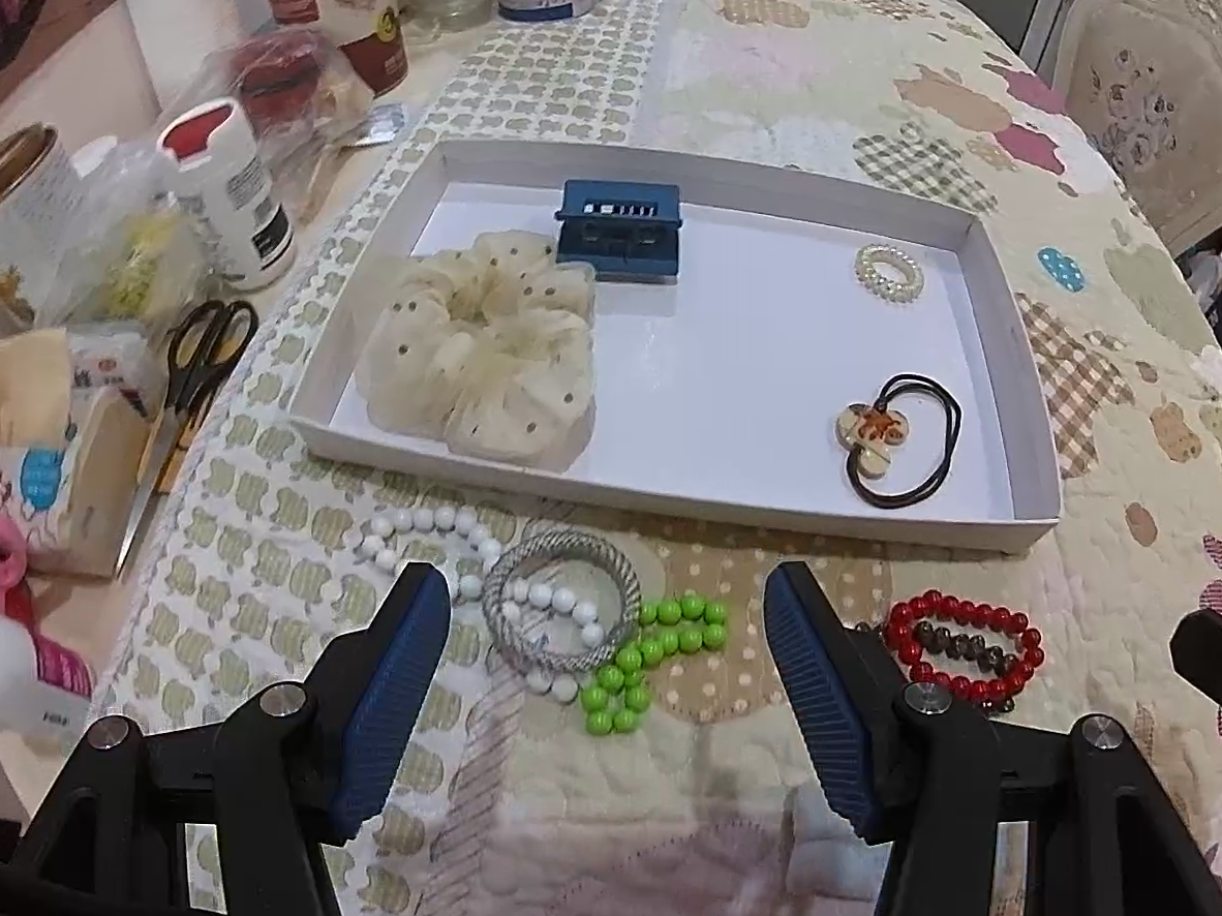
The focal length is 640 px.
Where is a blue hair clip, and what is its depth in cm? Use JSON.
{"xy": [617, 231], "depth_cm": 32.1}
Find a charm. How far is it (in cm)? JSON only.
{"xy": [905, 446], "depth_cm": 27.5}
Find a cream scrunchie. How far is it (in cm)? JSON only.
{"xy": [486, 347], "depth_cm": 27.1}
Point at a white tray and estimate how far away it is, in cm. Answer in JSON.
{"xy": [1013, 337], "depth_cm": 28.6}
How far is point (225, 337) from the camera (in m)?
0.314
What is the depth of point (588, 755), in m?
0.206
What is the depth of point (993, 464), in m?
0.271
